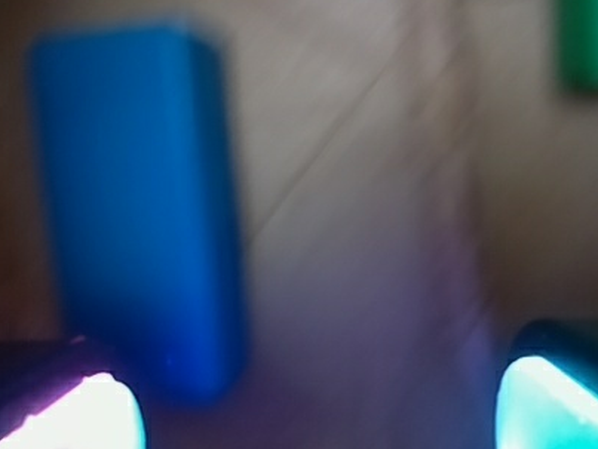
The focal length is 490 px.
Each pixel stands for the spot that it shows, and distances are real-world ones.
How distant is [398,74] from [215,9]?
4.1 centimetres

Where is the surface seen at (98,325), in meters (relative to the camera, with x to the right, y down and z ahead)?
(-0.040, 0.020, 0.097)

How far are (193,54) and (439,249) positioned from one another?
61 millimetres

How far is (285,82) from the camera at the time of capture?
0.101 m

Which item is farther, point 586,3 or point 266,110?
point 266,110

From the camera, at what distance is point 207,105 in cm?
9.3

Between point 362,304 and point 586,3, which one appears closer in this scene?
point 586,3

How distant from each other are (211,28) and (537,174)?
2.87 inches

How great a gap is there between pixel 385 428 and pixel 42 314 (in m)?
0.085

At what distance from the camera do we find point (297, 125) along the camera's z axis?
0.101 meters

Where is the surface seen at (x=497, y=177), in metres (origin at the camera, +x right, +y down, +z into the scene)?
(0.039, -0.009, 0.095)

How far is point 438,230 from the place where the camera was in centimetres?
9.8

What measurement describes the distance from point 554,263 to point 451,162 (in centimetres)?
2.8

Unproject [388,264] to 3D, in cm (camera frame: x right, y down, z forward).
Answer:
(1.8, 0.8, 10.1)

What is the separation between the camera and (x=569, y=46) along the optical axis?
85 mm

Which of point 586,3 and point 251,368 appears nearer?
point 586,3

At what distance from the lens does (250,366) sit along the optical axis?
0.359ft

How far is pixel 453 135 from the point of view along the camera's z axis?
0.095m

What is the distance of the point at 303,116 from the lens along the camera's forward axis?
0.331 feet

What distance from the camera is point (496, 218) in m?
0.096
